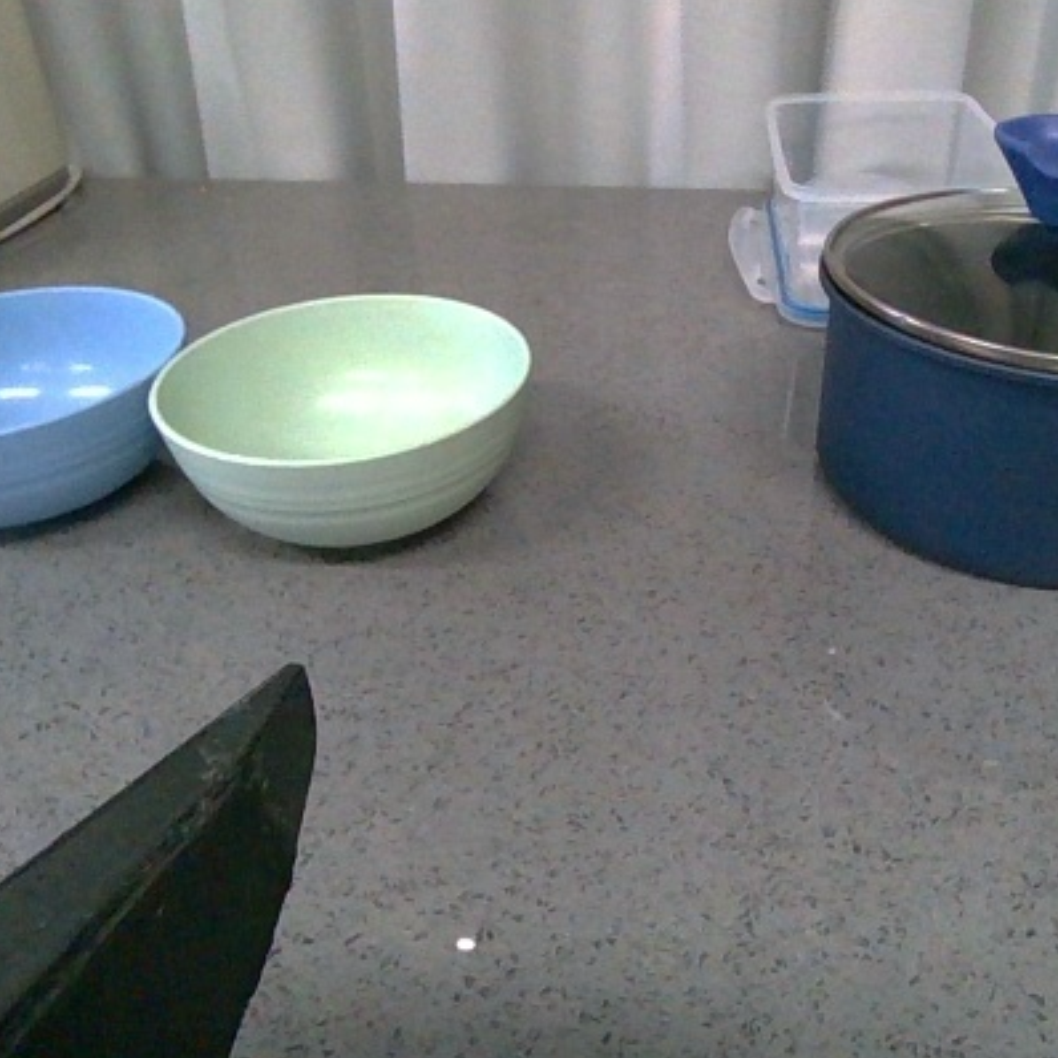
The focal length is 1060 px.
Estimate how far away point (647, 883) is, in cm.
26.4
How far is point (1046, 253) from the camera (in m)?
0.381
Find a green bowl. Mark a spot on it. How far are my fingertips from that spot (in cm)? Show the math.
Where the fingertips would meet: pixel (727, 694), depth ~ 10.0 cm
Green bowl: pixel (328, 418), depth ~ 43.7 cm
Forward = object depth - fingertip depth = 43.7 - 10.0 = 33.7 cm
Right of the fingertips ~ -13.9 cm
Down from the fingertips ~ -3.8 cm
Total distance = sqrt(forward**2 + right**2 + down**2) = sqrt(33.7**2 + (-13.9)**2 + (-3.8)**2) = 36.7 cm
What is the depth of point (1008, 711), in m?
0.316
